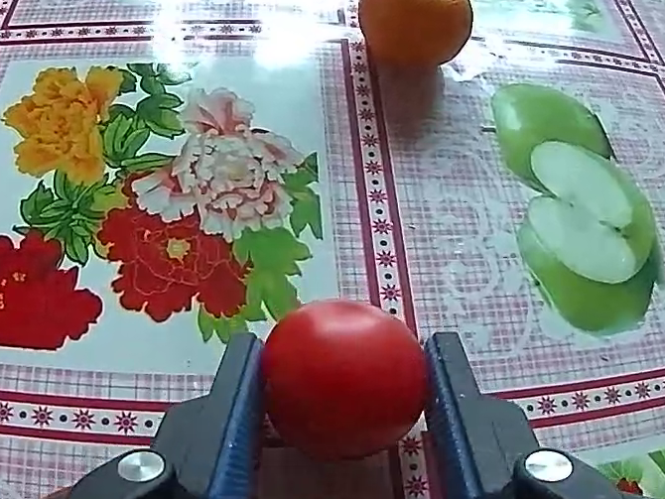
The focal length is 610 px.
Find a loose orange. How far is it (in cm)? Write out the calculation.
Location: (415, 13)
Endpoints: (359, 11), (472, 19)
Span in pixels = √((472 − 359)² + (19 − 11)²) = 113 px
Physical span ≈ 3.4 cm
Depth = focal length × physical span / span in pixels = 610 × 3.4 / 113 = 18.4 cm
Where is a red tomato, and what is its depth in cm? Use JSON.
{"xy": [342, 381], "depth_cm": 10.3}
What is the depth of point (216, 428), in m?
0.088
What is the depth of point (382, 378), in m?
0.105
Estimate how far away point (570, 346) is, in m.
0.144
